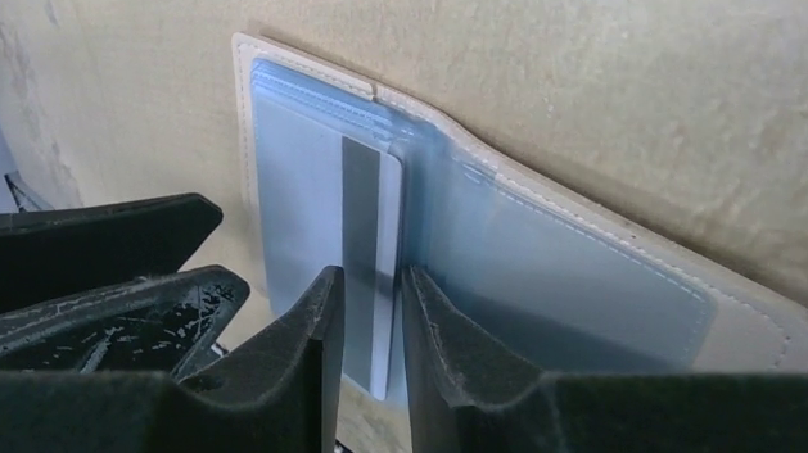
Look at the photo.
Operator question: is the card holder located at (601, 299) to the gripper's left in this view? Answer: no
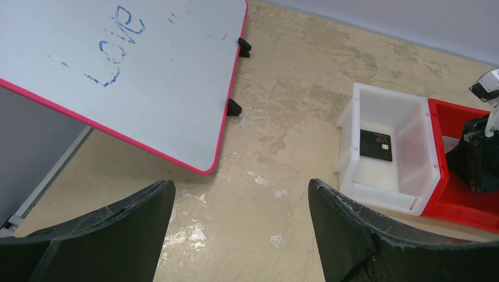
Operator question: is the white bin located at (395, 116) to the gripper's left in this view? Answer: no
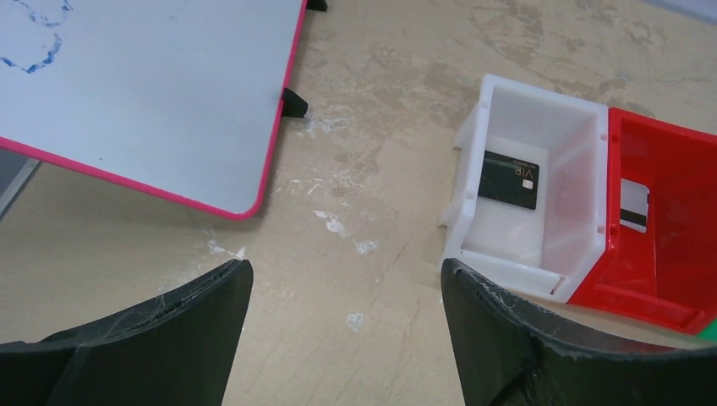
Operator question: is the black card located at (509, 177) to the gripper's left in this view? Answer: no
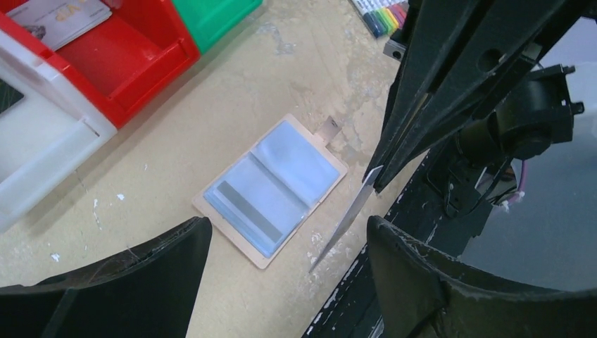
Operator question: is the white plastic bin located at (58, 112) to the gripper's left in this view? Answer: yes
